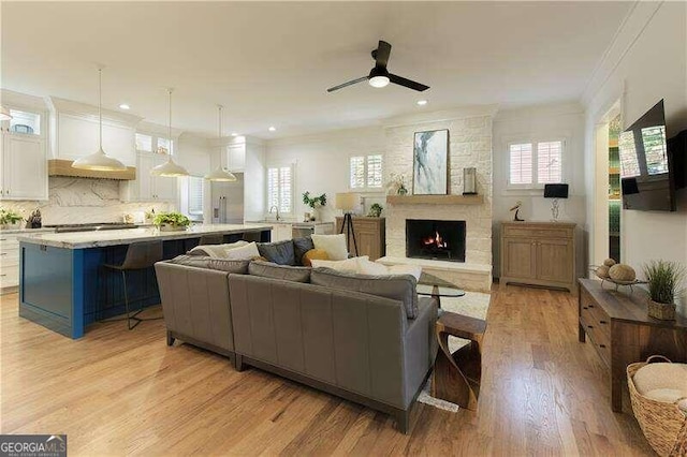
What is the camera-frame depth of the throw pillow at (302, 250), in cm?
432.0
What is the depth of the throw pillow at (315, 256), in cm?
420.7
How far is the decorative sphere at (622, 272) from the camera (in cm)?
251.6
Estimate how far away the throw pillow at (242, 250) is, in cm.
344.6
